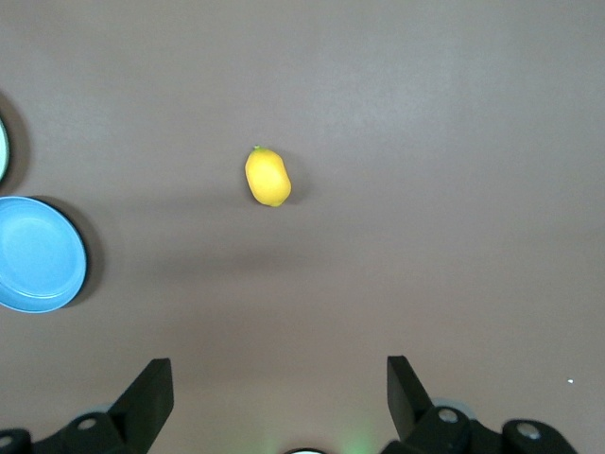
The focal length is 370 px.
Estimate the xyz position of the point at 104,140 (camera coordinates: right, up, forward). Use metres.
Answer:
(-0.313, 0.138, 0.568)

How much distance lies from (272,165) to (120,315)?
15.13 inches

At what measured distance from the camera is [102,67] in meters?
0.543

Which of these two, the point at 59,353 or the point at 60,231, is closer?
the point at 60,231

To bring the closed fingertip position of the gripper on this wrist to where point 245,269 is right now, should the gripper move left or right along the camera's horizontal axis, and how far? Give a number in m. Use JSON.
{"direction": "left", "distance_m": 0.088}

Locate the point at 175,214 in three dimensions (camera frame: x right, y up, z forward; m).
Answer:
(-0.209, 0.023, 0.590)

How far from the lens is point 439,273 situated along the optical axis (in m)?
0.598

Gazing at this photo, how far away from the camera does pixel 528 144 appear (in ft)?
1.796

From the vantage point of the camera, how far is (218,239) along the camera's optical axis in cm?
59.8

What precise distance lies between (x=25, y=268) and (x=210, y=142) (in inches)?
15.00

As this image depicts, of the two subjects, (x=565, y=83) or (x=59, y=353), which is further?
(x=59, y=353)

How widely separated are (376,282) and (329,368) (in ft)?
0.585

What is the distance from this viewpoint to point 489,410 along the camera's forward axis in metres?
0.650

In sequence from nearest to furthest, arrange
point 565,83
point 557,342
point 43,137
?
point 565,83, point 43,137, point 557,342

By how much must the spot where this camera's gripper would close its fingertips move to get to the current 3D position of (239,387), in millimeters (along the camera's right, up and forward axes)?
(-107, -226, 492)

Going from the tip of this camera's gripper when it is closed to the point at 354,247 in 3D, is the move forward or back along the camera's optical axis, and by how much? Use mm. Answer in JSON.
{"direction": "forward", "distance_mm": 429}

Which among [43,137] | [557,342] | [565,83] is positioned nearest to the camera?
[565,83]

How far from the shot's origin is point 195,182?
57.8cm

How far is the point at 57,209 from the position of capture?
1.947ft

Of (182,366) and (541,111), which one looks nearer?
(541,111)

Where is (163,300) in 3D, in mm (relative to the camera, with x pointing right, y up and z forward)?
(-243, -123, 624)

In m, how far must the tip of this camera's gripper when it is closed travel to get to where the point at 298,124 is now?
0.446

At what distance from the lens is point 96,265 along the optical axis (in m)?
0.614

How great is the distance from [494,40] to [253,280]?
512 millimetres

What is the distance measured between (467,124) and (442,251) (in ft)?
0.651

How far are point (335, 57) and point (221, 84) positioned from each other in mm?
172

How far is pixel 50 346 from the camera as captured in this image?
65.1cm
